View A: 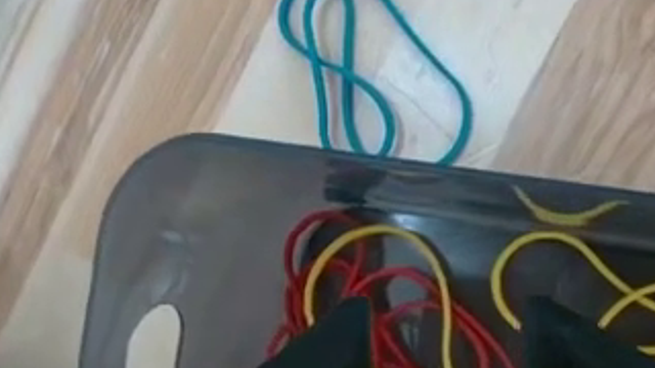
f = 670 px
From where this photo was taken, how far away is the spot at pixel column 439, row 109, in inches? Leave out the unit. 7.8
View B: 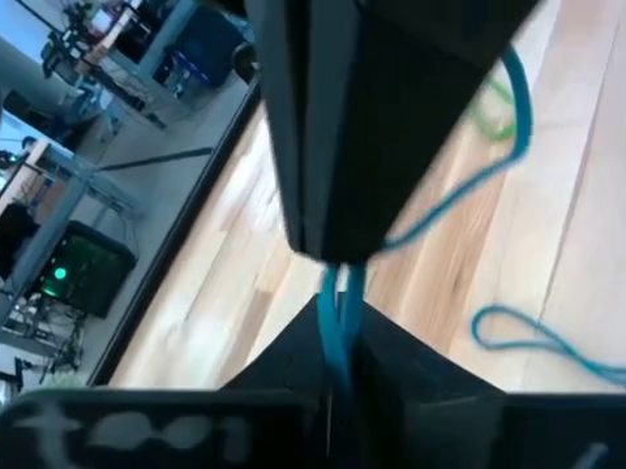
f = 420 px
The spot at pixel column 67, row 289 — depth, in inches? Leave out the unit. 100.5
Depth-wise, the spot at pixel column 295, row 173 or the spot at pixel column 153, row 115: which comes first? spot at pixel column 295, row 173
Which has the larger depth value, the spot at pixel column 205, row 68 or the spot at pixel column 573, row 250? spot at pixel column 205, row 68
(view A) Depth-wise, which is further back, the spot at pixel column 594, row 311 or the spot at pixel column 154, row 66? spot at pixel column 154, row 66
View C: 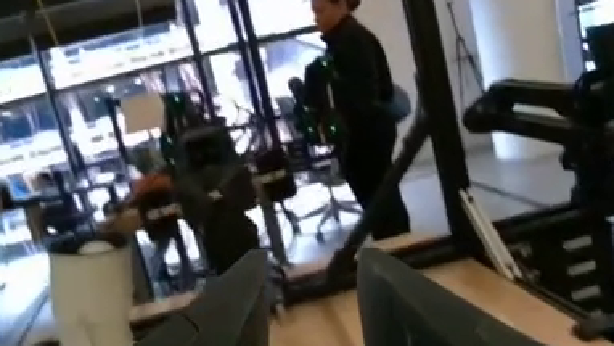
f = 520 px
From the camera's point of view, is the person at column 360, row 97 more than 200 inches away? no
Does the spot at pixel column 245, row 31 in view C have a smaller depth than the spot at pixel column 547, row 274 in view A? no
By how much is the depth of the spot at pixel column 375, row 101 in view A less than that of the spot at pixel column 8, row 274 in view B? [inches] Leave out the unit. 93.3
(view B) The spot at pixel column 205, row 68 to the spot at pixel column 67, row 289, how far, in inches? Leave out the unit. 76.6
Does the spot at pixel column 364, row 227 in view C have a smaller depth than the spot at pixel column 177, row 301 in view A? no
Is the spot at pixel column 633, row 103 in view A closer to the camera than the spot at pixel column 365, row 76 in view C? yes
